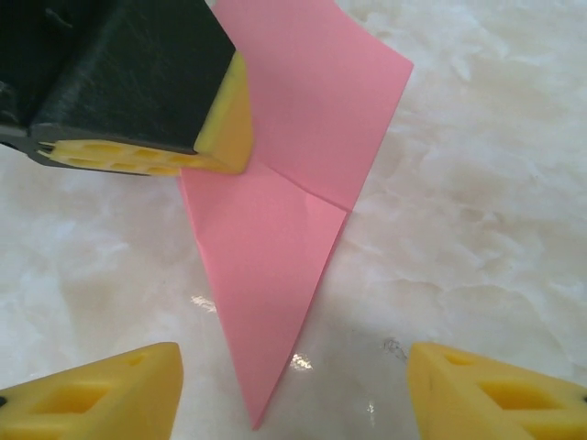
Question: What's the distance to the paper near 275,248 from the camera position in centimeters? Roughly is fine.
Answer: Around 16cm.

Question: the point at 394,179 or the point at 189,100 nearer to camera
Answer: The point at 189,100 sits closer.

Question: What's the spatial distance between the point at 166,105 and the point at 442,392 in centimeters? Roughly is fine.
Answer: Roughly 9cm in a straight line.

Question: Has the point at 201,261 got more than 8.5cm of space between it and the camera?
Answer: yes

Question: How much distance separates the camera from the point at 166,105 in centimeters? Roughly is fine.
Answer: Roughly 9cm.

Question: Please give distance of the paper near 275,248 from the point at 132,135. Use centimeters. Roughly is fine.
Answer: My estimate is 8cm.

